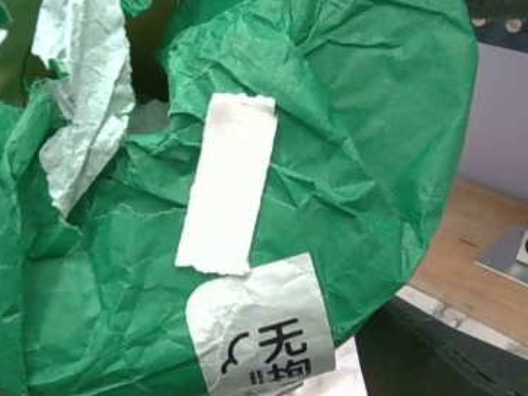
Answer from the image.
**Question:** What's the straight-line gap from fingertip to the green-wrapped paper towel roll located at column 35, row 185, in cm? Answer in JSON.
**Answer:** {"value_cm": 7.5}

